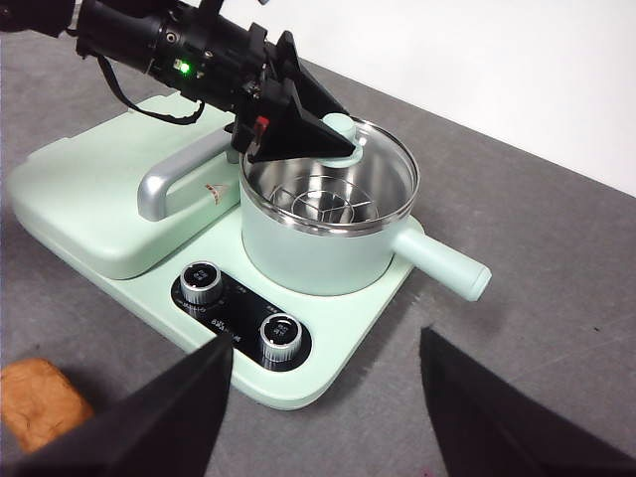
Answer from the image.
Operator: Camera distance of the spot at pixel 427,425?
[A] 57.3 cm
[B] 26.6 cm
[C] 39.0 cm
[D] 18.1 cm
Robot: [C]
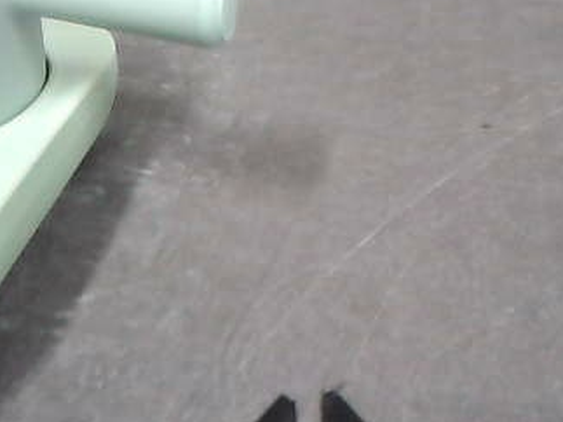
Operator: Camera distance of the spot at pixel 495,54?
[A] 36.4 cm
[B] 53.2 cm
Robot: [B]
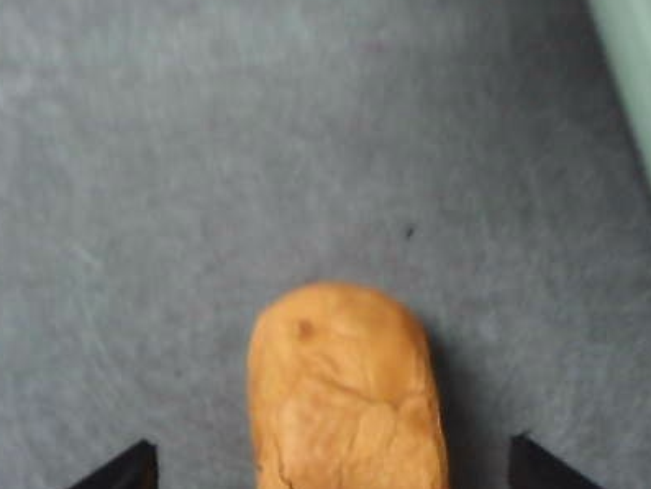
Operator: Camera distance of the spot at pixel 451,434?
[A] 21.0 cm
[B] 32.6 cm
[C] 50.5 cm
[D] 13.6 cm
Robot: [A]
